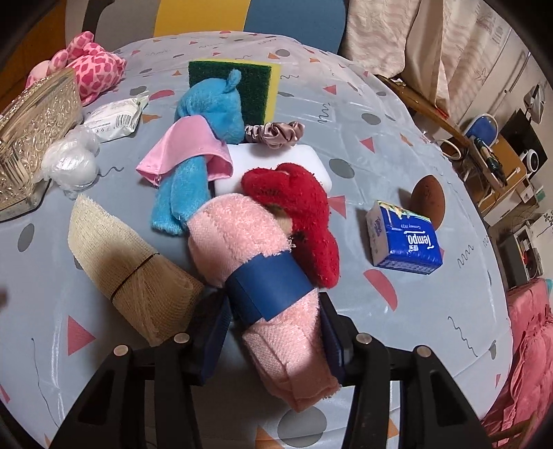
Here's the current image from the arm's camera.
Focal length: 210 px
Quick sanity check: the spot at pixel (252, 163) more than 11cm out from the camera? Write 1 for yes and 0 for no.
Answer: 1
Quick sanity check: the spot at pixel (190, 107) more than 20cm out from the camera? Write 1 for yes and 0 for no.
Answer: 0
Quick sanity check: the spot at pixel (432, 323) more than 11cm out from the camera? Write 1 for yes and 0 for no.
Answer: 1
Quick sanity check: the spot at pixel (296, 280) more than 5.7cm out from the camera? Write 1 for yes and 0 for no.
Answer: 1
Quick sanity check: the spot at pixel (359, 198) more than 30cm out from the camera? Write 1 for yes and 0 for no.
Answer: 0
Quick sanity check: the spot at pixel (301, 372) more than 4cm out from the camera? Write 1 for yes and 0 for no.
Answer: 1
